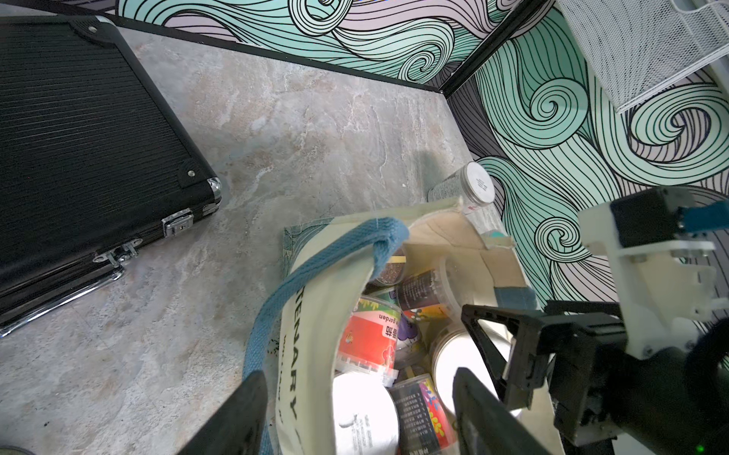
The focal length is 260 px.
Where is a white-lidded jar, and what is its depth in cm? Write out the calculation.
Location: (469, 184)
Edges: (450, 175), (474, 211)
Size in the image = √((474 − 450)² + (211 − 175)²) = 43 px
Actual size ≈ 8.2 cm
Distance from the camera = focal length × actual size ÷ size in the image = 260 × 8.2 ÷ 43 = 49.6 cm
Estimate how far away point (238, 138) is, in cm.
37.0
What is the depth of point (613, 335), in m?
0.155
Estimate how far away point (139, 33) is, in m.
0.347
